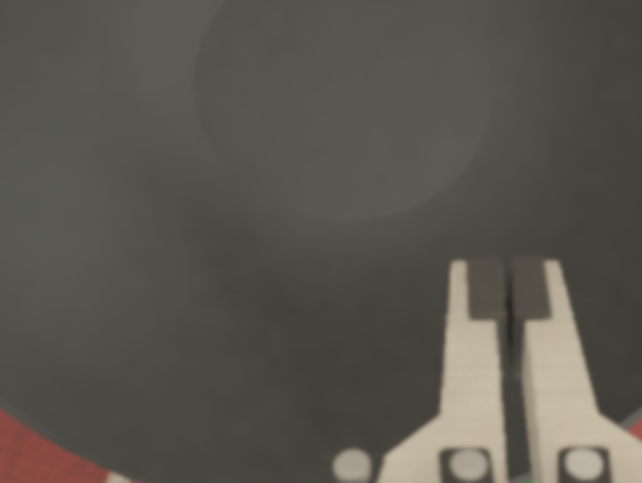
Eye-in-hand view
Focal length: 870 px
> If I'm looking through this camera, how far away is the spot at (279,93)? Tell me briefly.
21.9 cm, roughly.
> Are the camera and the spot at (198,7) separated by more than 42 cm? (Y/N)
N
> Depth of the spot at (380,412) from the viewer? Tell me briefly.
24.2 cm from the camera.
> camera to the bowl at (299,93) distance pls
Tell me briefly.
Roughly 21.8 cm from the viewpoint.
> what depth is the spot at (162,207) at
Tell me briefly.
The spot at (162,207) sits about 23.5 cm away.
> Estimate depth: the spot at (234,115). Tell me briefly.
Roughly 22.4 cm from the viewpoint.
